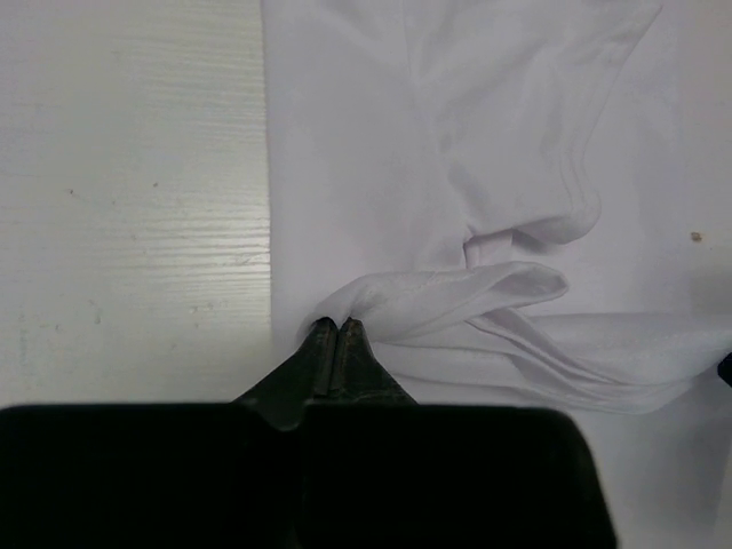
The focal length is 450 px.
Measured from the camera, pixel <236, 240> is 0.213 m away.
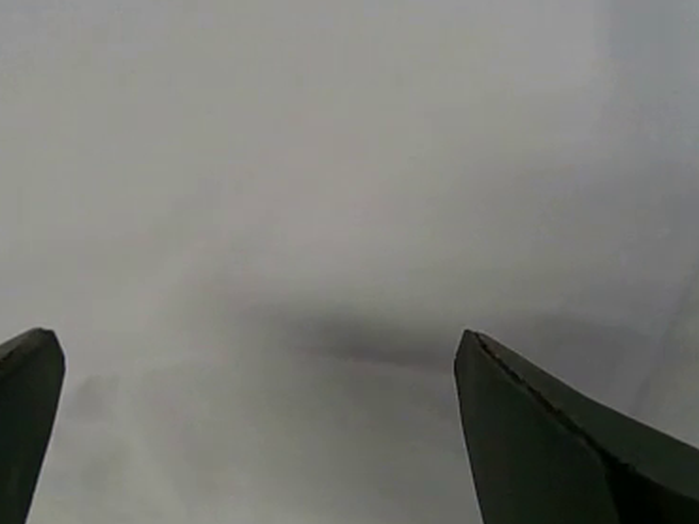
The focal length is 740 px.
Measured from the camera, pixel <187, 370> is 0.254 m away.
